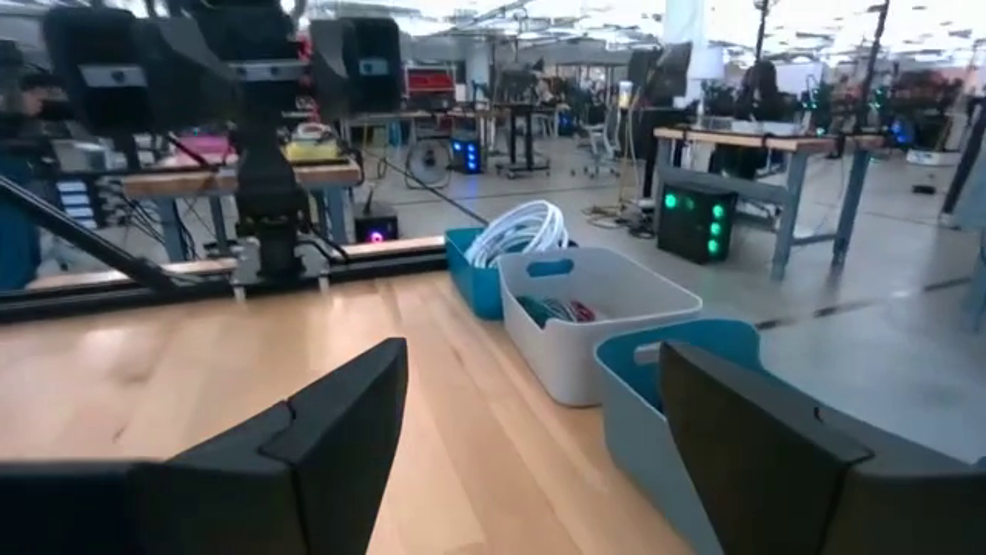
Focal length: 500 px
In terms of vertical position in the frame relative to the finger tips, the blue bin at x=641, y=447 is further down.
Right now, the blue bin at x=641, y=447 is 23.1 centimetres from the gripper tips.
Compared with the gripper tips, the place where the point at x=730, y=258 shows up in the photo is higher.
